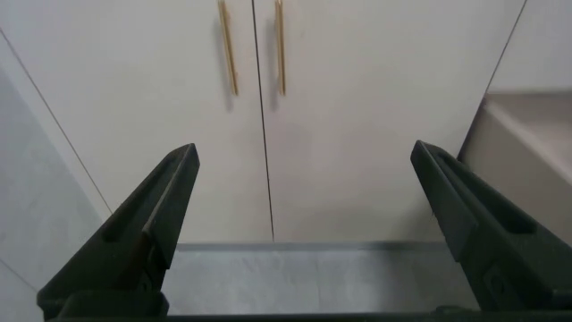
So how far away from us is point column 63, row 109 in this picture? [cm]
approximately 51.3 cm
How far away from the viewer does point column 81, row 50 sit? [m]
approximately 0.448 m
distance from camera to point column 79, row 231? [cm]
approximately 63.4 cm
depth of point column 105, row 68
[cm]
approximately 46.6 cm
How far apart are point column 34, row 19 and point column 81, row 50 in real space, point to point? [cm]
approximately 6.6 cm
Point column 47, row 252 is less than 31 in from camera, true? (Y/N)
Y
